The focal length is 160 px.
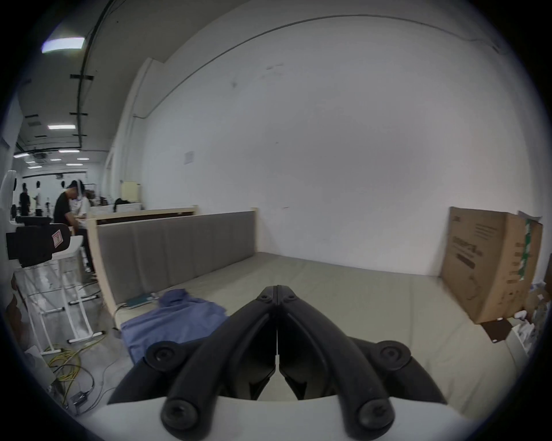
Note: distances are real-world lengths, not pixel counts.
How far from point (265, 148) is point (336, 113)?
659 mm

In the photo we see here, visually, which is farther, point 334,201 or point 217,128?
point 217,128

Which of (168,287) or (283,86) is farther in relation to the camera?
(283,86)

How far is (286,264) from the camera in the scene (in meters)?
1.128

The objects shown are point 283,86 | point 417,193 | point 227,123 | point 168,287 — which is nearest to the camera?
point 168,287

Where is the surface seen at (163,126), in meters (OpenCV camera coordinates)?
(-2.089, -1.756, 2.245)

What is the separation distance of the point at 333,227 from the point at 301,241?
27.4cm

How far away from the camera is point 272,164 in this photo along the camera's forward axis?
4.268 ft

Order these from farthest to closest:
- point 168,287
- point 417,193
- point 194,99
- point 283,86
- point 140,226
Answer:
point 194,99 > point 283,86 > point 417,193 > point 168,287 > point 140,226

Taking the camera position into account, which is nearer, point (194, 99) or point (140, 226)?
point (140, 226)

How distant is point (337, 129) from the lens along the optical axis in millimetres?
1024

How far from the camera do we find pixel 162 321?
0.429m

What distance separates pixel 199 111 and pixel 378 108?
2081mm

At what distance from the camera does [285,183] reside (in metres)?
1.266

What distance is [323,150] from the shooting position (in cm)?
109.6

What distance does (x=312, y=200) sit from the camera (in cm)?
117.9

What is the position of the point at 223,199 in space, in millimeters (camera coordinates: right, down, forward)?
(-531, -217, 1589)

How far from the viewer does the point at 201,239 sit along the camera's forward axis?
0.871 meters

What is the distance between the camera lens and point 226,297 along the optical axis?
0.686m

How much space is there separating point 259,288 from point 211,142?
1619 mm

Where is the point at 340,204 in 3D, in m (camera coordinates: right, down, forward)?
(0.452, -0.116, 1.086)

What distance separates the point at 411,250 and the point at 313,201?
0.813m

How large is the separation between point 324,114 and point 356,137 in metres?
0.311
